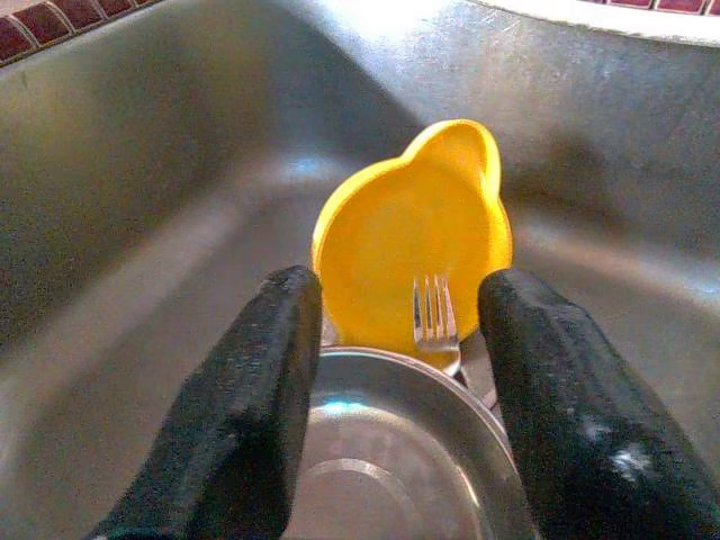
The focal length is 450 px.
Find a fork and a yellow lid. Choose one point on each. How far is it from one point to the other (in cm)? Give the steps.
Fork: at (433, 315), depth: about 24.7 cm
Yellow lid: at (421, 213), depth: about 23.5 cm
Gap in the image plane: about 5.5 cm
Depth gap = 24.7 - 23.5 = 1.2 cm
Straight-line distance = sqrt(gap in the image plane^2 + depth gap^2) = sqrt(5.5^2 + 1.2^2) = 5.6 cm
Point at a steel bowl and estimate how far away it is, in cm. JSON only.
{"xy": [406, 455], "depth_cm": 21.5}
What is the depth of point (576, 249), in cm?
27.1
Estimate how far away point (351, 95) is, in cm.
28.4
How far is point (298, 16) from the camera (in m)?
0.27
